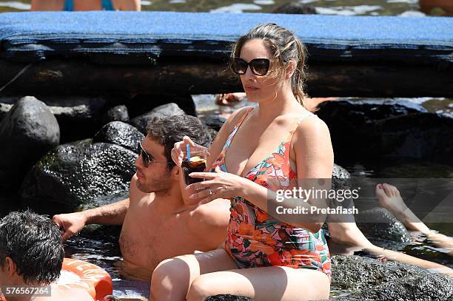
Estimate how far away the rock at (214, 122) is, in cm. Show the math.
Endpoints: (199, 116), (221, 126)
Actual span ≈ 21.7 cm
Span in the image = √((221 − 199)² + (126 − 116)²) = 24 px
Focal length ≈ 1730 px
Depth = focal length × actual span / span in the image = 1730 × 21.7 / 24 = 1564.2 cm
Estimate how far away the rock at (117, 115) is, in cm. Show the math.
Endpoints: (102, 118), (129, 118)
Actual span ≈ 22.2 cm
Span in the image = 129 − 102 = 27 px
Depth = focal length × actual span / span in the image = 1730 × 22.2 / 27 = 1422.4 cm
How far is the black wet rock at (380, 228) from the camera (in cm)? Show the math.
Endpoints: (362, 210), (402, 247)
Actual span ≈ 37.2 cm
Span in the image = √((402 − 362)² + (247 − 210)²) = 54 px
Depth = focal length × actual span / span in the image = 1730 × 37.2 / 54 = 1191.8 cm
